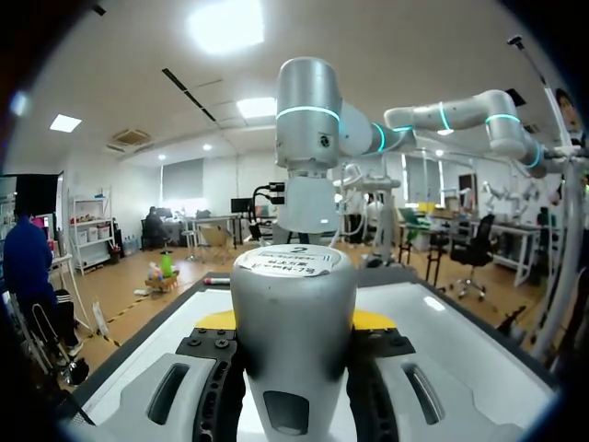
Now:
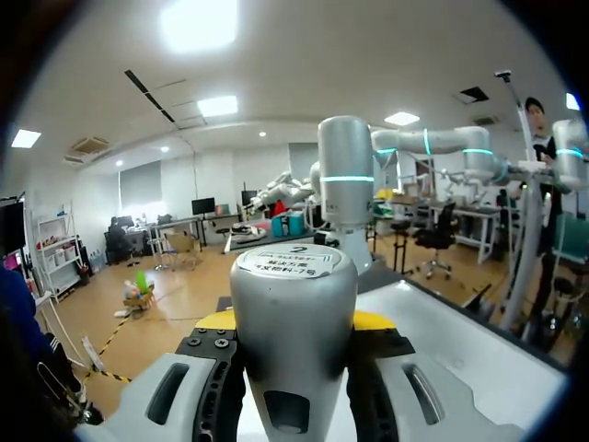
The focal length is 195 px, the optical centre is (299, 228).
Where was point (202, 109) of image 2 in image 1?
[242, 109]
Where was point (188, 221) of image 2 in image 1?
[225, 218]
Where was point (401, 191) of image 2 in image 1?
[443, 205]
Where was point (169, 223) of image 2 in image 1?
[207, 218]
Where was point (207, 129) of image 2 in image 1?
[248, 130]
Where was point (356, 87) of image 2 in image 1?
[394, 90]
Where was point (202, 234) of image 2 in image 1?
[239, 232]
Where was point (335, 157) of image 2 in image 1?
[283, 94]
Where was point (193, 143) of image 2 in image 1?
[236, 143]
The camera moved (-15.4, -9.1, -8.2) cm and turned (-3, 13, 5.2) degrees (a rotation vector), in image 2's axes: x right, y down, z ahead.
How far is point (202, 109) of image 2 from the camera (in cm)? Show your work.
Same point in image 1: (242, 109)
Lens distortion: too large to triangulate
Estimated depth ≈ 232.8 cm
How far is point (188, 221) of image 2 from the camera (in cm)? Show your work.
Same point in image 1: (225, 218)
Lens distortion: too large to triangulate
Estimated depth ≈ 408.5 cm
